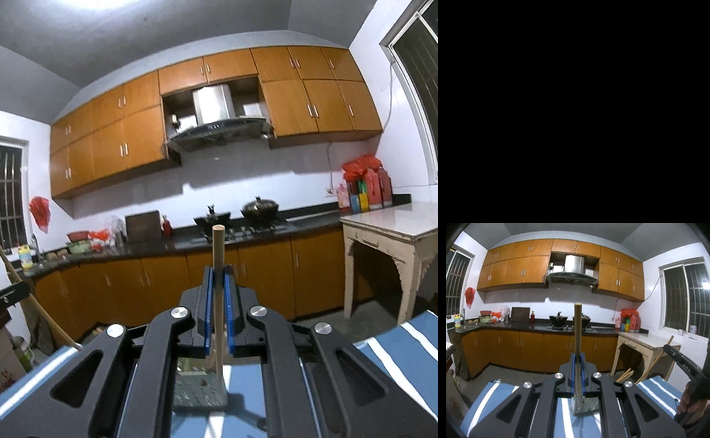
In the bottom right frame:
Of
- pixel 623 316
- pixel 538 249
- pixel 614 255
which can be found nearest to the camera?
pixel 538 249

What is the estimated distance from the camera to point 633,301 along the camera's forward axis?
2.164 meters

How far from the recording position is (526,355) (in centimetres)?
143.7

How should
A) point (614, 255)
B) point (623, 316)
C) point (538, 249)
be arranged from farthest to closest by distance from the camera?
point (623, 316) → point (614, 255) → point (538, 249)

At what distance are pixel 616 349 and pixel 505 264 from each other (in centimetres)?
264.5

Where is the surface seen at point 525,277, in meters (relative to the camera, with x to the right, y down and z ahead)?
(-0.903, -0.912, 1.394)

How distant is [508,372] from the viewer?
137.2 centimetres

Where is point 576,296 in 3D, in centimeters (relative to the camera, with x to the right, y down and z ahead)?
(-2.8, -69.3, 197.5)

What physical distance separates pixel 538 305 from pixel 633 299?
6.634 ft

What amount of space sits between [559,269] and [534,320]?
115.5 centimetres

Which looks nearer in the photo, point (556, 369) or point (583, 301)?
point (556, 369)

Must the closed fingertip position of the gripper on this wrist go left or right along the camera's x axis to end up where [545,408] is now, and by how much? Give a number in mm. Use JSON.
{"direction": "left", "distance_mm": 19}

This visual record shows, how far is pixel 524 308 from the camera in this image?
180.6 cm

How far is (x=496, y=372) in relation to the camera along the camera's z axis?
4.015 ft

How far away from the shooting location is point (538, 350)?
4.763ft

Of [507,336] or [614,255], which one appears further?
[614,255]

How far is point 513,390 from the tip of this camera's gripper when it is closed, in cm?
52.4

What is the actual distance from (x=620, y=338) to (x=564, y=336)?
0.884m

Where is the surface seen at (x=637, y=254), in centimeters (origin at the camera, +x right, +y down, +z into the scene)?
(137.9, -178.2, 154.4)

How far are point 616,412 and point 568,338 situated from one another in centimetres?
146.4

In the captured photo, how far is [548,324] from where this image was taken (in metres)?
1.750

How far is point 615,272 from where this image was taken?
5.334ft

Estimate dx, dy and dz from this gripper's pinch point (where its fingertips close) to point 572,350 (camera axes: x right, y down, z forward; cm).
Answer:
(-8.4, 26.2, 141.3)

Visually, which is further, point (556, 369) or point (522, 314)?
point (522, 314)

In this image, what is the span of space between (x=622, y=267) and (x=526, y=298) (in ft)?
6.805

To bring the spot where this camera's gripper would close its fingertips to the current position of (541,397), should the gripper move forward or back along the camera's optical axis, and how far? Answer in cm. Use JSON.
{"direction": "back", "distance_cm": 7.7}

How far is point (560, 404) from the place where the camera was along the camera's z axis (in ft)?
1.273
